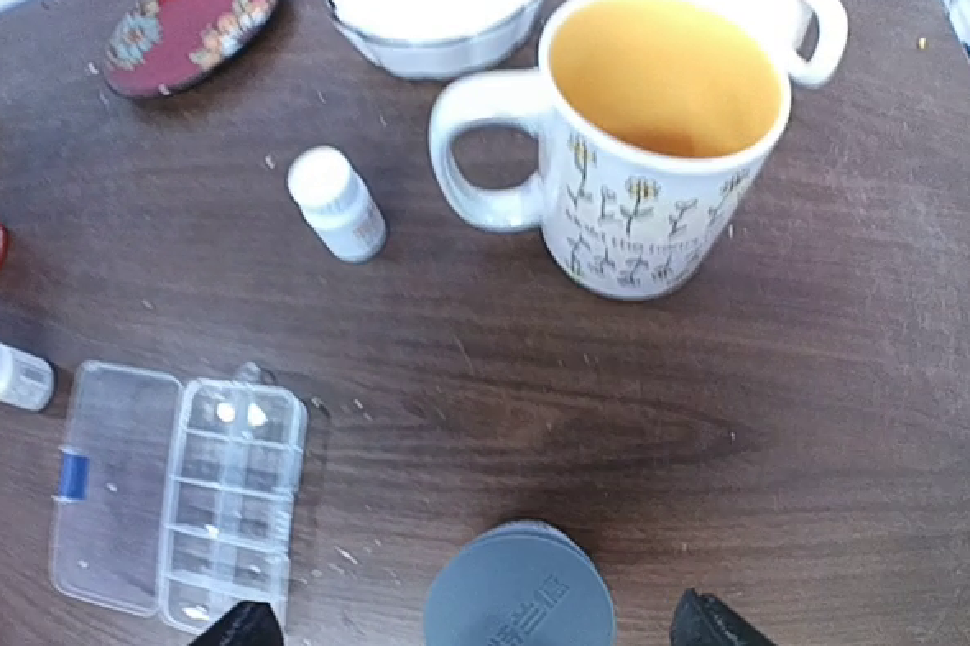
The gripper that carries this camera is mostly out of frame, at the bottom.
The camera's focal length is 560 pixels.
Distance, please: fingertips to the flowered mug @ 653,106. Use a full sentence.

The distance from the fingertips to the flowered mug @ 653,106 is 218 mm.

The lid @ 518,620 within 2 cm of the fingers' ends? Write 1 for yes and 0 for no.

0

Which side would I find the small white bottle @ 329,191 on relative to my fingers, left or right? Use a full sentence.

The small white bottle @ 329,191 lies to the gripper's left.

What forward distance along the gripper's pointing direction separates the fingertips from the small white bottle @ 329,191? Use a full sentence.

The fingertips would come level with the small white bottle @ 329,191 after a forward move of 177 mm.

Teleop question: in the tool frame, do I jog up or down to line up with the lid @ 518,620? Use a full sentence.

For pointing at the lid @ 518,620, the required vertical shift in the end effector's frame is down.

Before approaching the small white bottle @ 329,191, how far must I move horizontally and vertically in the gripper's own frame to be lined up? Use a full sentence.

The sideways and vertical offset from the gripper's axis to the small white bottle @ 329,191 is 62 mm left and 51 mm up.

